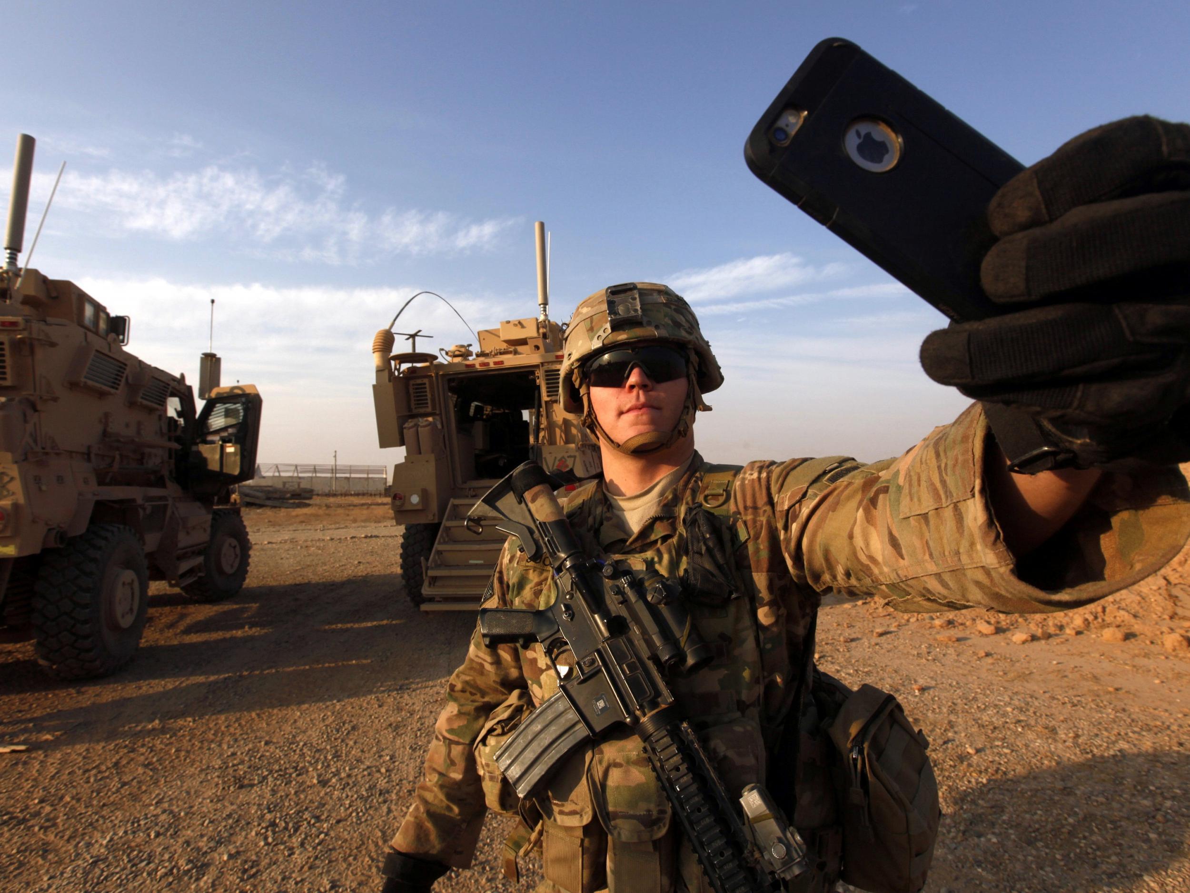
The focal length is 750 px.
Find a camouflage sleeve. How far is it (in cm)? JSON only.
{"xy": [455, 754], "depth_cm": 112.2}
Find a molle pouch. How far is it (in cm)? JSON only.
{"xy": [491, 746], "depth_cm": 105.6}
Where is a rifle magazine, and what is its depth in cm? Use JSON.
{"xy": [541, 743], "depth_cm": 95.1}
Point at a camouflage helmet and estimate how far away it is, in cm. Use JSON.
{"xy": [633, 326], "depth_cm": 115.7}
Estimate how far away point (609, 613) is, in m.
0.962
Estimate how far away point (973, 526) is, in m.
0.639
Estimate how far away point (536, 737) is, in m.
0.962
